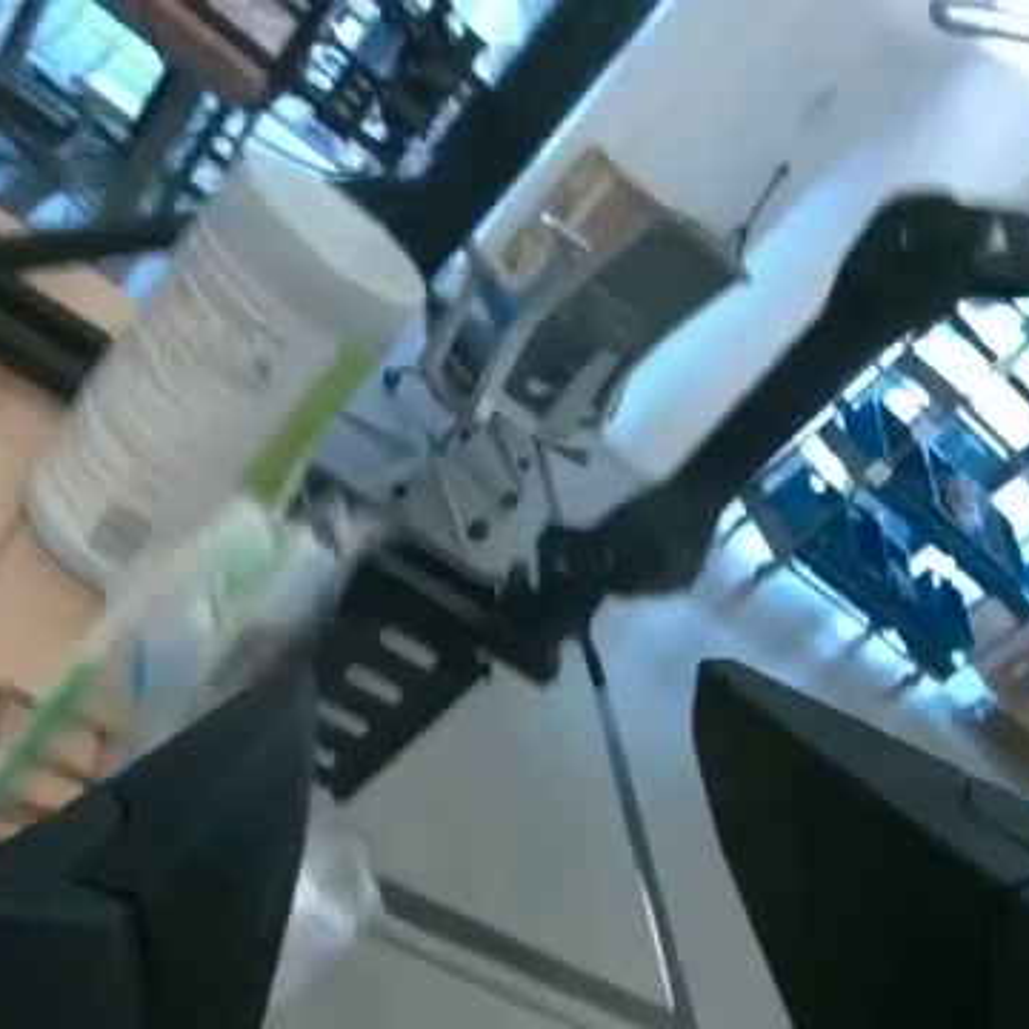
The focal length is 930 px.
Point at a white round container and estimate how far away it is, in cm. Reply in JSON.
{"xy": [290, 295], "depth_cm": 39.2}
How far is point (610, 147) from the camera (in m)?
4.167
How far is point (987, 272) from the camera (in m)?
0.458
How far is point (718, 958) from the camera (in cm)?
212.1
